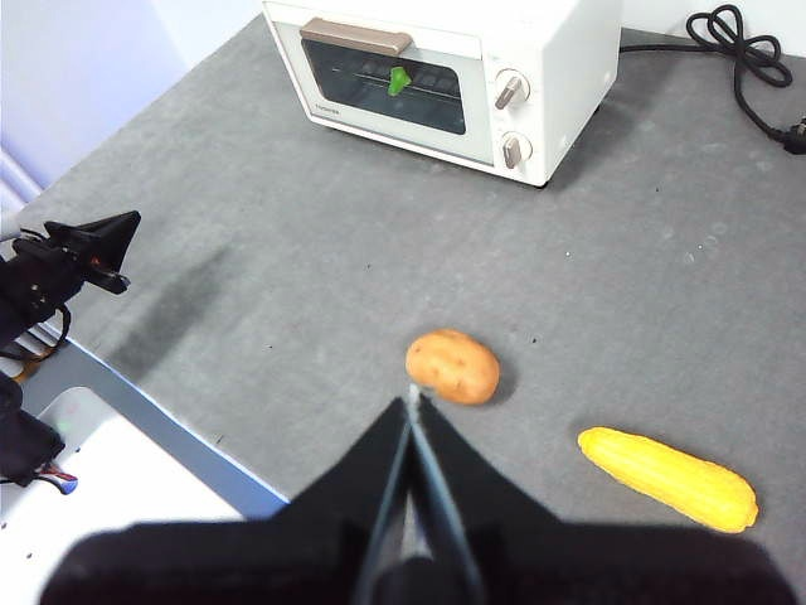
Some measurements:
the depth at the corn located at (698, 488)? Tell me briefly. 42.8 cm or so.
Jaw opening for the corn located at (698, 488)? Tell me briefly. It's about 4.1 cm across.
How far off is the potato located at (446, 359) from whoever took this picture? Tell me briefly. Looks like 50.9 cm.
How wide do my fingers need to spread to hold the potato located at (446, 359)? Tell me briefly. It's about 5.9 cm across.
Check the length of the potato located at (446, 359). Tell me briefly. Maybe 8.6 cm.
